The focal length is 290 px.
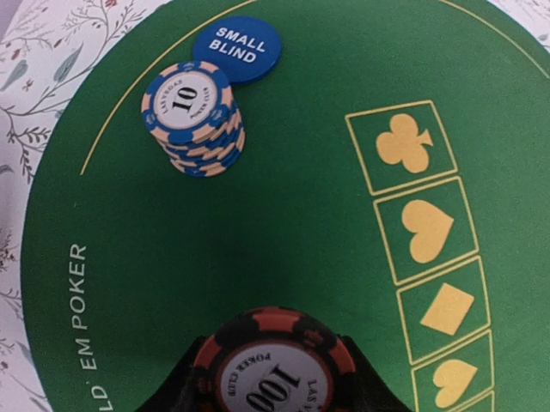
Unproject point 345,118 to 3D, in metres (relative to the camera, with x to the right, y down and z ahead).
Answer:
(0.037, -0.043, 0.141)

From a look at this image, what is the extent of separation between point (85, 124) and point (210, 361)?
14.7 centimetres

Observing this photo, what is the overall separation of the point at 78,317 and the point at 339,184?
15.4 cm

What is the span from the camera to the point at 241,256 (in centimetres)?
13.2

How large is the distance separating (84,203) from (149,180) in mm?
42

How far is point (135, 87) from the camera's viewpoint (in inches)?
5.67

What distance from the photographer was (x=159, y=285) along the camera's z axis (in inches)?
5.09

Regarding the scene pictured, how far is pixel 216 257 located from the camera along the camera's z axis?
131 mm

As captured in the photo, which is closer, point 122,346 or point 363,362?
point 363,362

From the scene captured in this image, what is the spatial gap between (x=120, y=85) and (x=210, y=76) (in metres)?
0.07

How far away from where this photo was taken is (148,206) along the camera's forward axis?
135 millimetres

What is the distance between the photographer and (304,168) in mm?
137

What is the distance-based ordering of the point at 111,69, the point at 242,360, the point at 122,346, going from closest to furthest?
1. the point at 242,360
2. the point at 122,346
3. the point at 111,69

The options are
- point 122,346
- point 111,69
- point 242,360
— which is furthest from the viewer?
point 111,69

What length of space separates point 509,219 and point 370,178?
94 millimetres

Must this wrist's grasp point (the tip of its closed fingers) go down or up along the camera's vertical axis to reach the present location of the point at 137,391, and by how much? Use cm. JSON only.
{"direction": "down", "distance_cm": 4.8}

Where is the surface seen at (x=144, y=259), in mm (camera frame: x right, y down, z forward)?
(-62, 28, 131)

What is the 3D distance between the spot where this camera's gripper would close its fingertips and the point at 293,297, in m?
0.04

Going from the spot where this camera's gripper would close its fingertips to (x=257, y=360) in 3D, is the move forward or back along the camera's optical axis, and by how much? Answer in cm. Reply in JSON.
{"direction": "back", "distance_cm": 3.3}

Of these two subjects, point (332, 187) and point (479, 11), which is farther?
point (479, 11)

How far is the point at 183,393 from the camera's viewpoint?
0.196 feet

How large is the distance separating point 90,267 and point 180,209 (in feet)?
0.20

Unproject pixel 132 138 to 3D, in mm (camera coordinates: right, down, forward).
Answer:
(-73, -33, 140)

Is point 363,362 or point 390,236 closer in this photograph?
point 363,362

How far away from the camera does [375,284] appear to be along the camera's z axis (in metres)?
0.13

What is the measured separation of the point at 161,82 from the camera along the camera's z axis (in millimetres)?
115

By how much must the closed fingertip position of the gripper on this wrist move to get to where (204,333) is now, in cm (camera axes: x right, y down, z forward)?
(-3.2, 1.0, 3.2)
